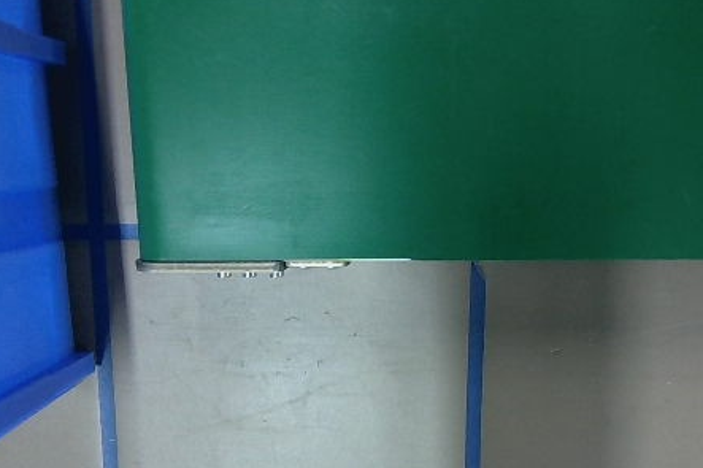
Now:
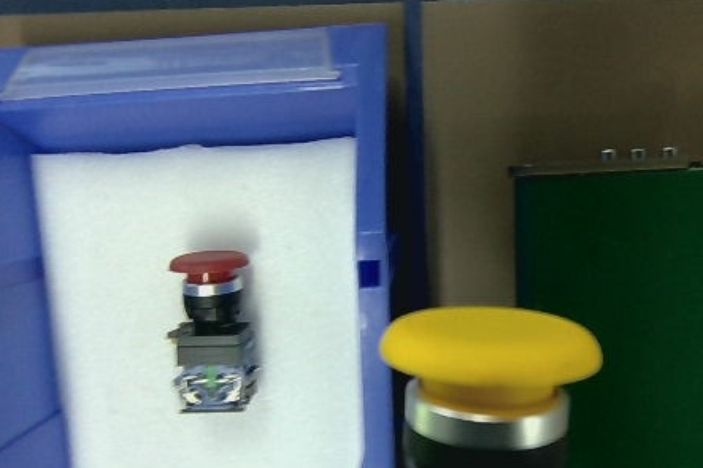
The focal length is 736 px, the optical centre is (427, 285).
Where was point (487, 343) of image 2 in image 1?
out of view
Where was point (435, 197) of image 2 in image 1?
[104, 11]
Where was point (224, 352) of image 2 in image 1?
out of view
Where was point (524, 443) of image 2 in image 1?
out of view
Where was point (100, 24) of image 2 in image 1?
out of view
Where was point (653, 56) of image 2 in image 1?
out of view
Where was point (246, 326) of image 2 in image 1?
out of view
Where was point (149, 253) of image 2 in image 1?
out of view
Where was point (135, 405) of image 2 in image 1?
out of view
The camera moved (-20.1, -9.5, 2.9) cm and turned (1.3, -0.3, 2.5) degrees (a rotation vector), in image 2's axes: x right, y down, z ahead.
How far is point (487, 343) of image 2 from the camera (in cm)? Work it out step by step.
Same point in image 1: out of view, so can't triangulate
Depth ~ 14.2 cm
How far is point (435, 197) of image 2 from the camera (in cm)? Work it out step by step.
Same point in image 1: (104, 11)
Lens distortion: small
With the camera's turn undone = (104, 11) rotated by (-1.3, 0.3, -2.5) degrees = (100, 45)
Disparity in x = 100 - 435 = -335 px
Pixels from centre = 100 - 427 = -327 px
Depth = (focal length * move right - pixels from centre * move ahead) / disparity = (736 * (-20.1) - (-327) * 2.9) / (-335) = (-14793.6 - (-948.3)) / (-335) = -13845.3 / (-335) = 41.3 cm
